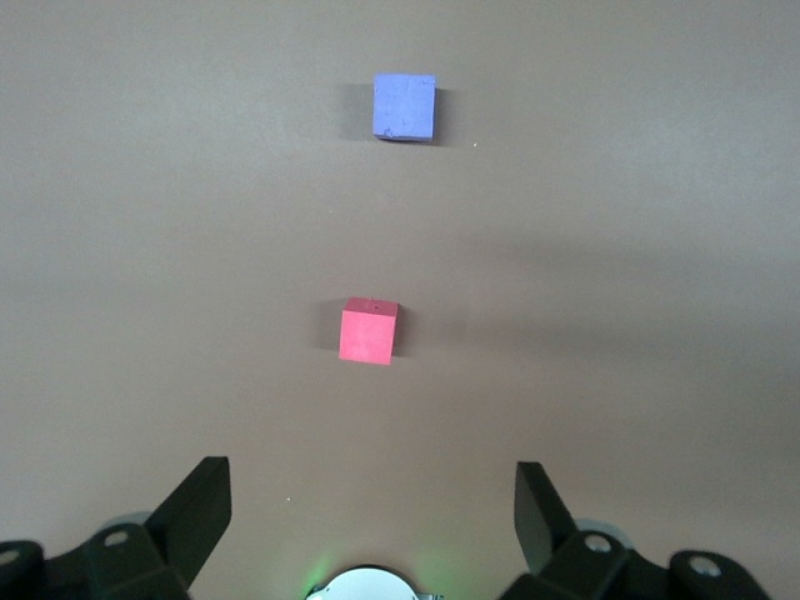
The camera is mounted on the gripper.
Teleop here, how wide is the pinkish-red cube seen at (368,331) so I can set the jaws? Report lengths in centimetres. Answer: Roughly 6.2 cm
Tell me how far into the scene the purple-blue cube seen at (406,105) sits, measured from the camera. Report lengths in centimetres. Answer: Roughly 48.5 cm
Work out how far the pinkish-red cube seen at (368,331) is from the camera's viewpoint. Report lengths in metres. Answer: Roughly 0.551 m
